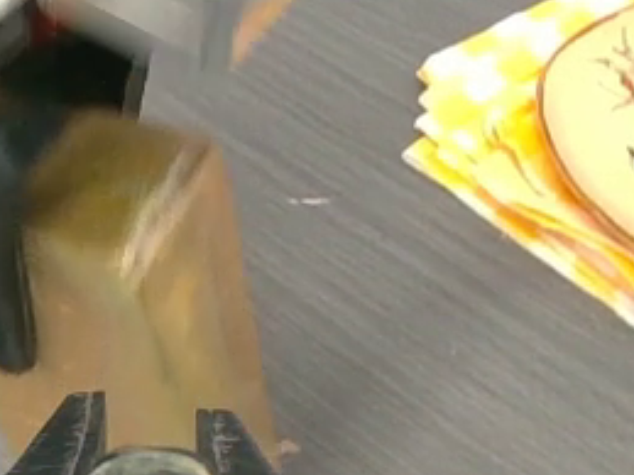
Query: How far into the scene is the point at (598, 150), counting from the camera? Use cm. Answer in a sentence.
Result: Relative to the camera, the point at (598, 150) sits at a depth of 53.6 centimeters.
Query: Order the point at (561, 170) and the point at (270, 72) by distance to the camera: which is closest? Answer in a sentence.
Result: Out of the point at (561, 170) and the point at (270, 72), closest to the camera is the point at (561, 170).
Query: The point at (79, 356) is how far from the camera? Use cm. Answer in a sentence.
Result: The distance from the camera to the point at (79, 356) comes out to 27.1 centimeters.
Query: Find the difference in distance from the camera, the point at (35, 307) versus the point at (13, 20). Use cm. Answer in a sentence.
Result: Behind the point at (13, 20), at a greater camera distance, sits the point at (35, 307), by 7.9 centimeters.
